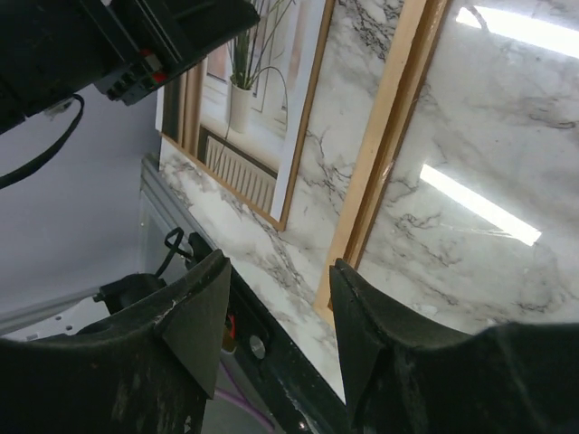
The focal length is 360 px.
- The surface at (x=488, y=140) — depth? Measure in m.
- 0.205 metres
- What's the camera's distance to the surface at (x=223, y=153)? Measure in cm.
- 41.3 centimetres
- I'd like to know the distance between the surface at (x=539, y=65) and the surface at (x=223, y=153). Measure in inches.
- 12.3 inches
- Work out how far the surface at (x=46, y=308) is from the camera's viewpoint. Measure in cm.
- 65.3 centimetres
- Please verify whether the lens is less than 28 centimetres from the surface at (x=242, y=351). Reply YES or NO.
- NO
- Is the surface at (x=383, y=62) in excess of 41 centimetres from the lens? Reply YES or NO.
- NO
